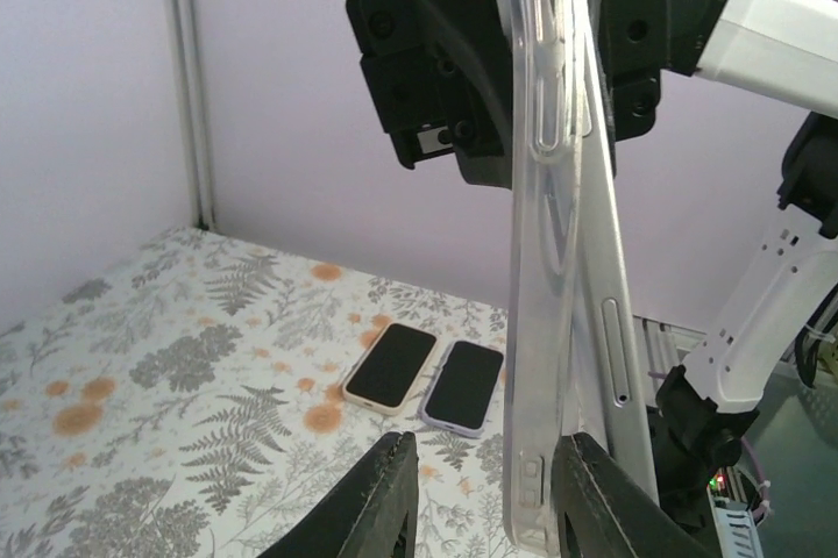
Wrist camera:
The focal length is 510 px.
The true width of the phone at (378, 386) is 7.6cm.
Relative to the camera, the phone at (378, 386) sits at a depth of 60.2cm.
